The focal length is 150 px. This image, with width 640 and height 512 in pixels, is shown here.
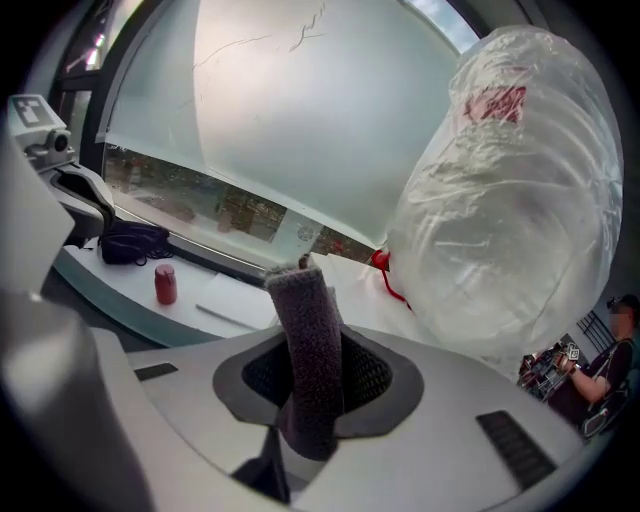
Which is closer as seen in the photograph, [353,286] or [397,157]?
[353,286]

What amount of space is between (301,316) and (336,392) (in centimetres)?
6.1

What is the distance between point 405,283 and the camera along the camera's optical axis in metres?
0.150

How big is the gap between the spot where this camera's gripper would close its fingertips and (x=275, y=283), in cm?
5.5

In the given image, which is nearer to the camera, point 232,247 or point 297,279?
point 297,279

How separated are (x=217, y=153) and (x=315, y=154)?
37.6 centimetres

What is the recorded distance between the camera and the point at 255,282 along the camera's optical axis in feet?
2.226

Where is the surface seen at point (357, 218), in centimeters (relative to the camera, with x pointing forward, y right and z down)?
(68.9, 16.3, -15.8)

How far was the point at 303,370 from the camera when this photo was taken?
7.2 centimetres

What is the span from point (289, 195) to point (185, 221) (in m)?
0.583

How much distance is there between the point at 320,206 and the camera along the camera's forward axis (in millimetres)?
631

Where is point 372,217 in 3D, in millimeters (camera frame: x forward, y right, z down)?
(699, 240, -168)

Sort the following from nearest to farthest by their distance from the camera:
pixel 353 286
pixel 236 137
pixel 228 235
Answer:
1. pixel 353 286
2. pixel 236 137
3. pixel 228 235

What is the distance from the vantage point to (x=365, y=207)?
667 millimetres

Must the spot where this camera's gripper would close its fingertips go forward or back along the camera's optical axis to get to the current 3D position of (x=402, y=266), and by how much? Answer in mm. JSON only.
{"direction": "forward", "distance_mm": 46}

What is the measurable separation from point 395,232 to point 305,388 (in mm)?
173

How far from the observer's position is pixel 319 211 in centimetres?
64.3

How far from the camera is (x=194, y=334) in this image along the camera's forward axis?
1.315ft

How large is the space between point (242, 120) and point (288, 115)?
0.548 feet

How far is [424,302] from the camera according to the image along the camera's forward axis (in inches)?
4.88

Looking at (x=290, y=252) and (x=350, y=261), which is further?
(x=290, y=252)

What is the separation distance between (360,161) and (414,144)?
0.932 ft

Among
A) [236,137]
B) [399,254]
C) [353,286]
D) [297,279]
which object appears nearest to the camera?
[297,279]

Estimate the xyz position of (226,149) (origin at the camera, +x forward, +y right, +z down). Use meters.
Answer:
(0.444, -0.358, -0.383)

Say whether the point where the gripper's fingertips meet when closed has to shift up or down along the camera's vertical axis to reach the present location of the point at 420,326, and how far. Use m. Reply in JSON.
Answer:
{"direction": "down", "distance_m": 0.027}

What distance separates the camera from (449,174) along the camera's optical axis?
102mm

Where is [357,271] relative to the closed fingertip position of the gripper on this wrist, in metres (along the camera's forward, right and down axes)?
(0.128, 0.062, -0.023)
